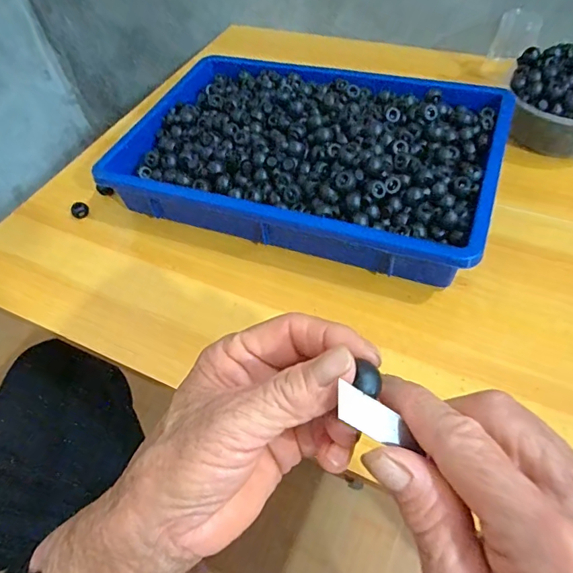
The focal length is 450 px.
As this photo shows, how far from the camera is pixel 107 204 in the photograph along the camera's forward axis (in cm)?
50.8

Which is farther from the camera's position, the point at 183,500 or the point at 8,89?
the point at 8,89

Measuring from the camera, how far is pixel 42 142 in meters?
1.103

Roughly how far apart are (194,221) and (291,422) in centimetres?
29.7

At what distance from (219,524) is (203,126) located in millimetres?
377

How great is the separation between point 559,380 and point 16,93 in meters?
1.151

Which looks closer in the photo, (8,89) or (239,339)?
(239,339)

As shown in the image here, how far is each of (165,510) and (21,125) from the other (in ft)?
3.711

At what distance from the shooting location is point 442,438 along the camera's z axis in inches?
6.22

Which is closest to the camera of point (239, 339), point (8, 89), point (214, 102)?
point (239, 339)

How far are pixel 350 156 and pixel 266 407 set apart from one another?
0.273 metres

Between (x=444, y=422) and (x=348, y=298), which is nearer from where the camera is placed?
(x=444, y=422)

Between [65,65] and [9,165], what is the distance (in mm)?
268

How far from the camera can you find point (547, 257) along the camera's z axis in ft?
1.351

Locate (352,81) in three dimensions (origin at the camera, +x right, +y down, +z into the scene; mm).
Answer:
(73, -227, 495)

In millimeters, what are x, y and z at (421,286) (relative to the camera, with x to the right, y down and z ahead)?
(119, 0, 393)

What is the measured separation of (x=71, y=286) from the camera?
43.6 centimetres

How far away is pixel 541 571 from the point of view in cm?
13.0

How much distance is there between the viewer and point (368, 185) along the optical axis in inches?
14.60

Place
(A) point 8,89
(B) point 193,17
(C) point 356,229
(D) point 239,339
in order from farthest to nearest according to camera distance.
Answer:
(A) point 8,89, (B) point 193,17, (C) point 356,229, (D) point 239,339

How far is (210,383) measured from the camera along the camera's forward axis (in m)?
0.200

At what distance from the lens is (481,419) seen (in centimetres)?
16.6

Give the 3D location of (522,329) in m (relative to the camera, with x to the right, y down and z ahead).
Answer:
(0.193, 0.035, 0.365)
